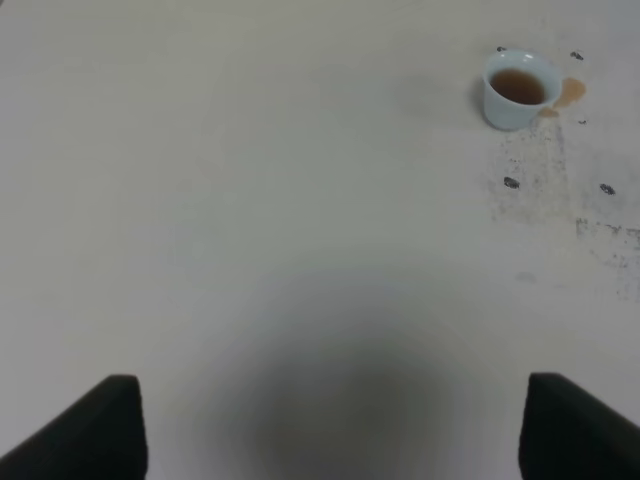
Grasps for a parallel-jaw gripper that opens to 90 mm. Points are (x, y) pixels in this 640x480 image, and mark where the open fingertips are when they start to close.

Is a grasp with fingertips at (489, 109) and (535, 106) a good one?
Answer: No

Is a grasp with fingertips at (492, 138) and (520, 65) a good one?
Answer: Yes

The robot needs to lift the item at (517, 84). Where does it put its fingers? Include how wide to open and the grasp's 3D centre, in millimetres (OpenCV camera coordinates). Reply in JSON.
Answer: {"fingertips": [[463, 82], [561, 121]], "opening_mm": 81, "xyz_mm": [145, -111, 477]}

